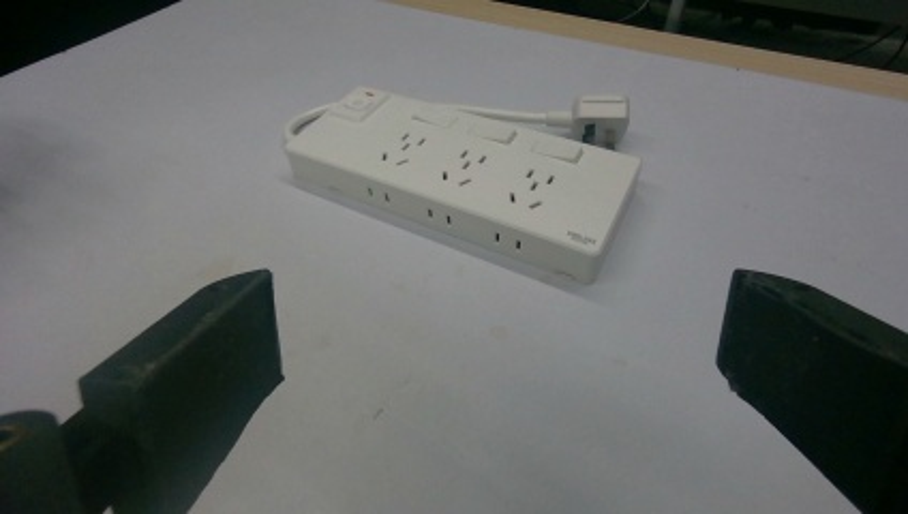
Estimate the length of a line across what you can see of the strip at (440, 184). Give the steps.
True size ≈ 21.7 cm
Opposite edges: (296, 180), (632, 191)
Apparent size = √((632 − 296)² + (191 − 180)²) = 336 px
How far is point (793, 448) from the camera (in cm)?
18.8
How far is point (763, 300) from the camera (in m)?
0.079
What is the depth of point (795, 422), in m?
0.074
